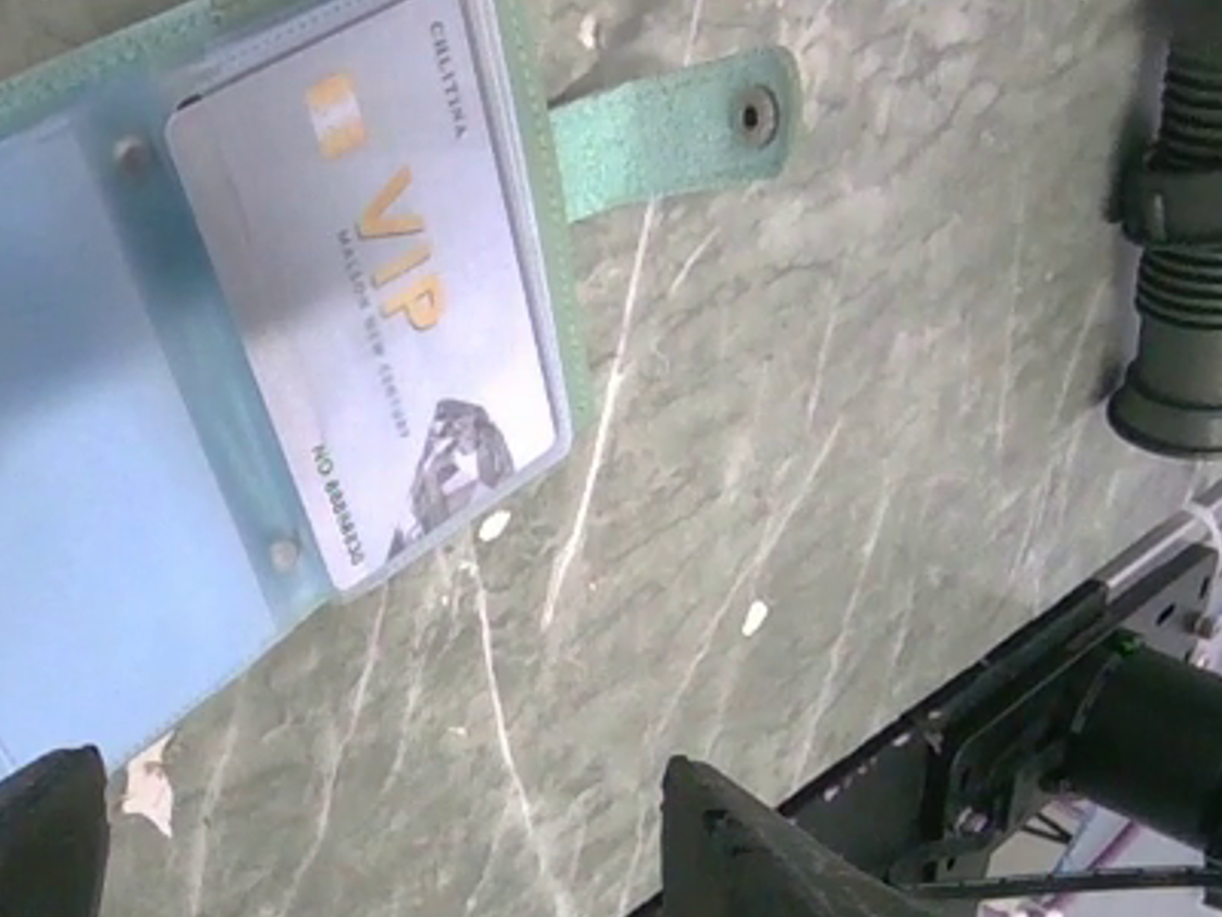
(1) Discarding the one that sits higher in the picture, which of the wallet or the silver card lettered VIP is kept?
A: the wallet B: the silver card lettered VIP
Solution: A
(2) Which would take more copies to span the length of a table: the wallet or the silver card lettered VIP?
A: the silver card lettered VIP B: the wallet
Solution: A
(3) Would you advise leaving a bigger empty area for the wallet than for the silver card lettered VIP on a desk?
A: yes B: no
Solution: A
(4) Which side of the silver card lettered VIP do I nudge, left or right, so it ends up farther from the middle of the image?
A: right B: left
Solution: A
(5) If the silver card lettered VIP and the wallet were packed into a tray keeping their left-to-right order from the photo, which end would the silver card lettered VIP go in, left or right?
A: left B: right
Solution: B
